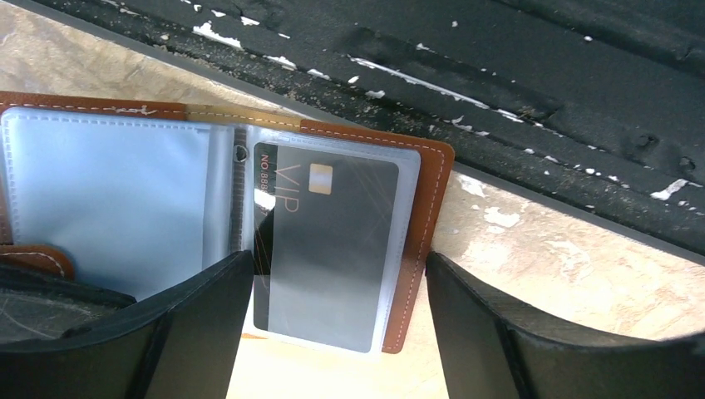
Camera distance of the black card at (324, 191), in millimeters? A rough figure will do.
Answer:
Looks like 128 mm.
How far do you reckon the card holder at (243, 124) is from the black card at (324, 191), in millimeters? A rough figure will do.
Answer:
Approximately 38 mm.
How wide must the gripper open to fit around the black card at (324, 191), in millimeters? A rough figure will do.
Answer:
Close to 50 mm.
